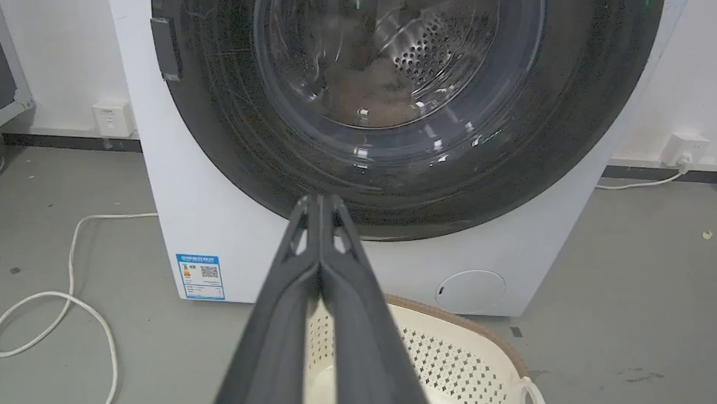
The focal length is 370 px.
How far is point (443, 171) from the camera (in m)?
0.443
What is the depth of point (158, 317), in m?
0.648
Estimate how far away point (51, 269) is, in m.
0.732
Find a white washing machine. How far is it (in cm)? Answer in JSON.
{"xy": [399, 65], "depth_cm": 44.9}
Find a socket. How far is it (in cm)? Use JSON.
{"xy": [686, 144], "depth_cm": 100.8}
